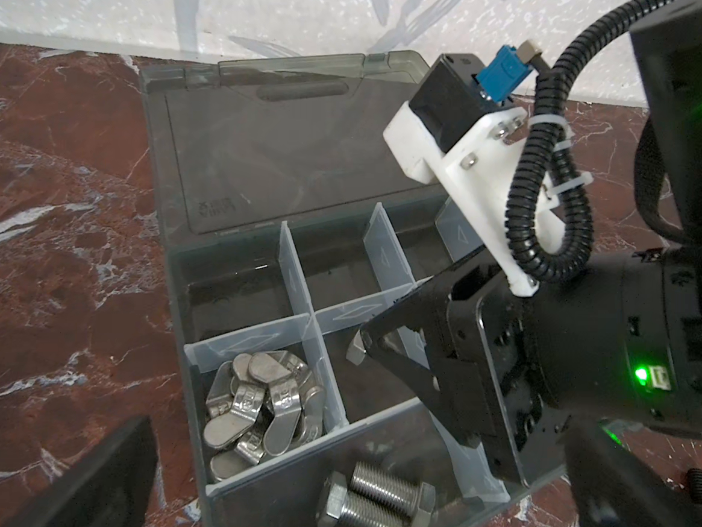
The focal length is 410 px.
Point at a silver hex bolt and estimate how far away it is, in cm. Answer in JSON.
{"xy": [408, 497], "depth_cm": 24.1}
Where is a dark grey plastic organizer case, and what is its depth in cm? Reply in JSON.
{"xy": [300, 228], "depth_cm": 29.3}
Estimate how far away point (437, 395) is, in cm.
18.3
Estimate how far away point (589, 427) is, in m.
0.087
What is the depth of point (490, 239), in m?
0.154
